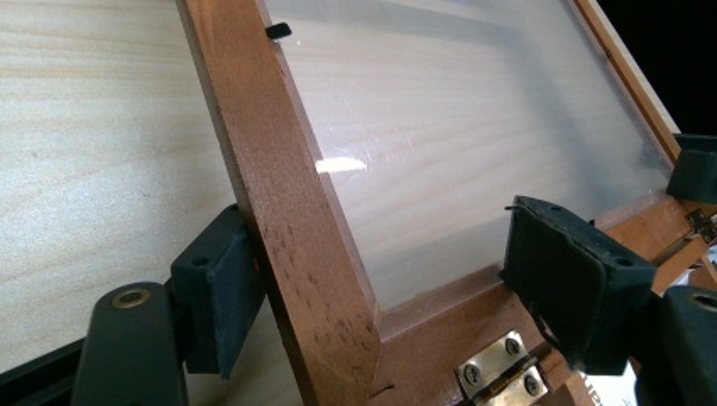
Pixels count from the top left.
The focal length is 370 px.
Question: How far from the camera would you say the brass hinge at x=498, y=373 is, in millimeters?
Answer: 81 mm

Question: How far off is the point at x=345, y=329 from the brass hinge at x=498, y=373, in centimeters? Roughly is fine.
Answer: 4 cm

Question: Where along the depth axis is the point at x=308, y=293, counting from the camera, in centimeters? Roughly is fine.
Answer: 7 cm

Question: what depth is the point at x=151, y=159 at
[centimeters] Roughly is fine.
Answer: 11 cm

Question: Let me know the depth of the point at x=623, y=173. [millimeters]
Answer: 287 mm

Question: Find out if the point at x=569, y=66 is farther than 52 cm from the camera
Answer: nope

